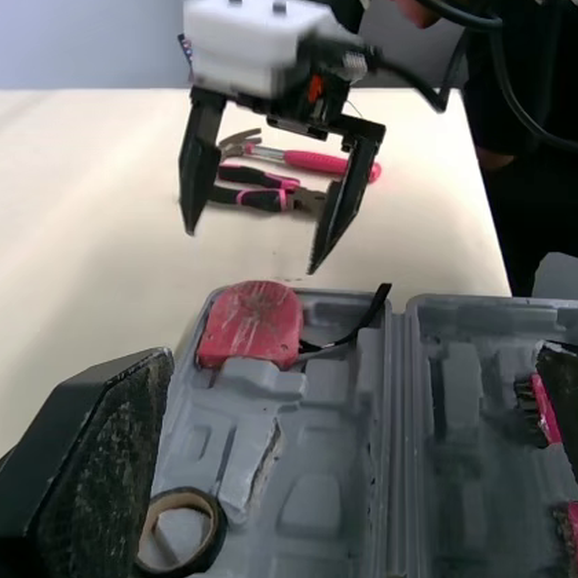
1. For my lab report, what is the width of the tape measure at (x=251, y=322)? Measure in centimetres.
That'd be about 5.4 cm.
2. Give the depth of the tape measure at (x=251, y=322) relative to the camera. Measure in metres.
Roughly 0.311 m from the viewpoint.
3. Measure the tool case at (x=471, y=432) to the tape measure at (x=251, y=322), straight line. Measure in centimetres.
Looks like 13.2 cm.
